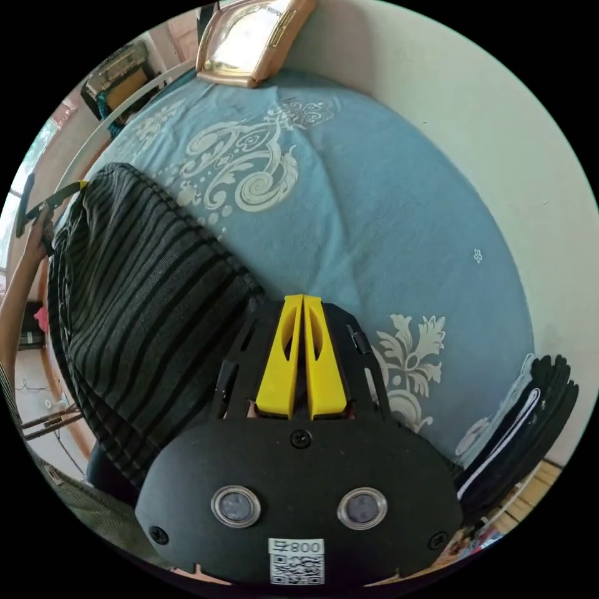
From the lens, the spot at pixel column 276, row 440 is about 4.3 centimeters away.
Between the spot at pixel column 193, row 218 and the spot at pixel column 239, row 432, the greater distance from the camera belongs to the spot at pixel column 193, row 218.
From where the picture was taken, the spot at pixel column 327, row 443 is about 4.3 centimeters away.
